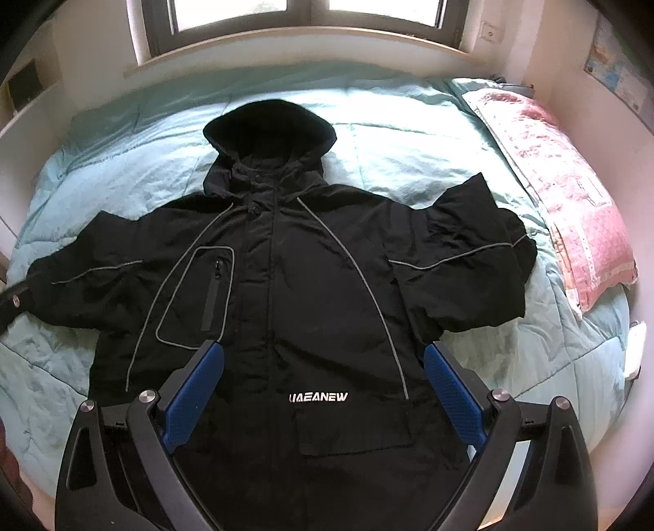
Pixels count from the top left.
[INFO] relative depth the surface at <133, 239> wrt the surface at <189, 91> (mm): -205
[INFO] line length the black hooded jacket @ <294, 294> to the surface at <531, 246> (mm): 442
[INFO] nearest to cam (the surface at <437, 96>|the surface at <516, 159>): surface at <516, 159>
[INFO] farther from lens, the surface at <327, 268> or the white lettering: surface at <327, 268>
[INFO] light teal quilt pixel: <409, 135>
